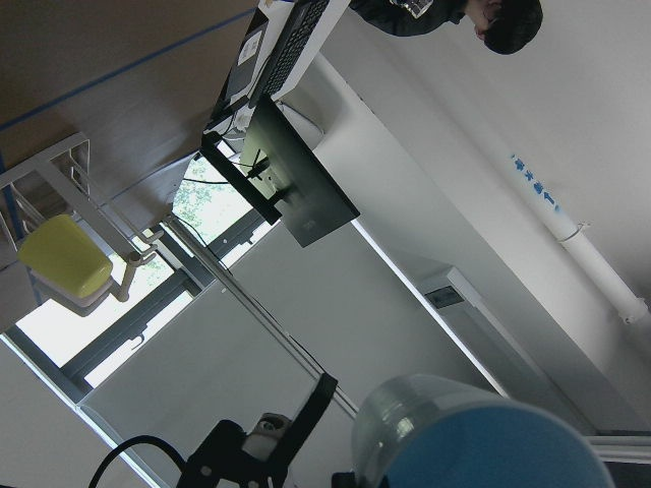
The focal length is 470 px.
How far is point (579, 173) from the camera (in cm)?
259.8
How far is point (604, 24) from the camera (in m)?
2.104
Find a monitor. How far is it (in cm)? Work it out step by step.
Pixel: (281, 177)
Endpoints: (245, 137), (323, 236)
Size in pixels = sqrt((323 - 245)^2 + (236 - 137)^2) = 126 px
True size: about 31.4 cm
Distance from the camera = focal length * true size / size in pixels = 470 * 31.4 / 126 = 117.1 cm
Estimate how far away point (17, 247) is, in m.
0.740
